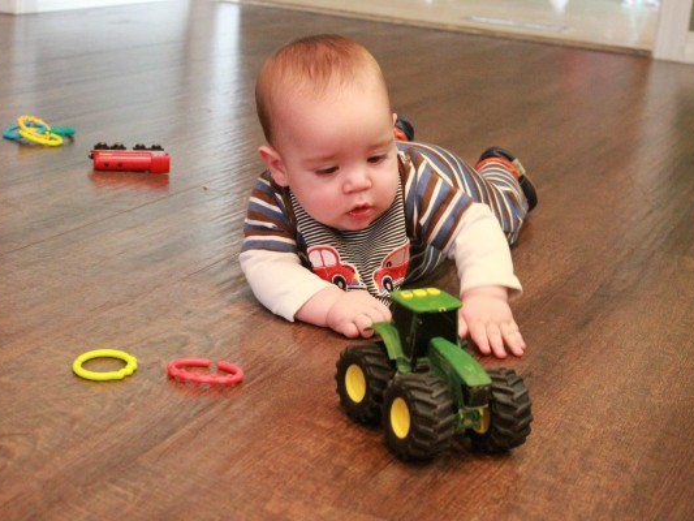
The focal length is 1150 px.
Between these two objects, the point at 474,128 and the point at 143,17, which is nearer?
the point at 474,128

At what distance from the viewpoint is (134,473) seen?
97cm

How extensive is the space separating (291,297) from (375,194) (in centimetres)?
16

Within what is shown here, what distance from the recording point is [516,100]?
3019mm

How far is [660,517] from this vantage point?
97cm

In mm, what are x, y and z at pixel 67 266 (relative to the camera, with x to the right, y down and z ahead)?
(-358, 8, 1469)

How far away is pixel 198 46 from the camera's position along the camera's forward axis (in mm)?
3575

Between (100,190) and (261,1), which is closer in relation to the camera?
(100,190)

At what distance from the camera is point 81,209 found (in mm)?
1736

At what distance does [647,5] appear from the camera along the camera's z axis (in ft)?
18.9

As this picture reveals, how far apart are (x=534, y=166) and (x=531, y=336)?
98 centimetres

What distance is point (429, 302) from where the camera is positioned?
1.07 metres

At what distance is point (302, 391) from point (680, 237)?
89 centimetres

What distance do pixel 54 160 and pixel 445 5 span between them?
3424mm

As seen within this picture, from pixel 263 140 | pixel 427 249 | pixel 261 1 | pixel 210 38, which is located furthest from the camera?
pixel 261 1

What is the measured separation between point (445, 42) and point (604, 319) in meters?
2.82

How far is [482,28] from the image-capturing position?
14.7 feet

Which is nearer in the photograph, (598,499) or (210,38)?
(598,499)

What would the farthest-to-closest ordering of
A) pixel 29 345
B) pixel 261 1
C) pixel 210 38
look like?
1. pixel 261 1
2. pixel 210 38
3. pixel 29 345

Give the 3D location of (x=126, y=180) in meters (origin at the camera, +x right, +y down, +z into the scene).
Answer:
(-0.37, -0.13, 1.93)

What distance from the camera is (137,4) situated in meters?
4.52

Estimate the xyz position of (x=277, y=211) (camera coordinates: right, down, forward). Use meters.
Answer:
(-0.08, -0.06, 1.41)

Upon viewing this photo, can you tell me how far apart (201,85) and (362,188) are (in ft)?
5.50
